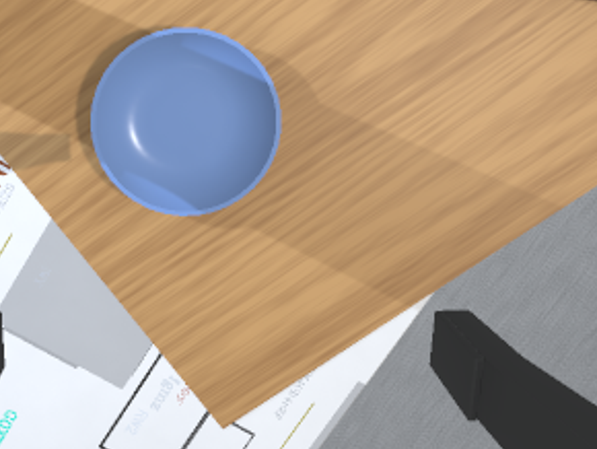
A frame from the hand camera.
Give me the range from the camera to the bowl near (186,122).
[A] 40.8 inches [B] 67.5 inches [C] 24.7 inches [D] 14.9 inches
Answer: D
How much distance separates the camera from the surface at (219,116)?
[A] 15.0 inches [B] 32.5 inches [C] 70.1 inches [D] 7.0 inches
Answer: A
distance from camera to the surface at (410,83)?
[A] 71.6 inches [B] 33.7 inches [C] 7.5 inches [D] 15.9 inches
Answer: D
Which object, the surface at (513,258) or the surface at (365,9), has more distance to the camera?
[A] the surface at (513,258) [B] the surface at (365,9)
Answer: A
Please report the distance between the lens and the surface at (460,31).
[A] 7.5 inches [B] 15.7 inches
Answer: B
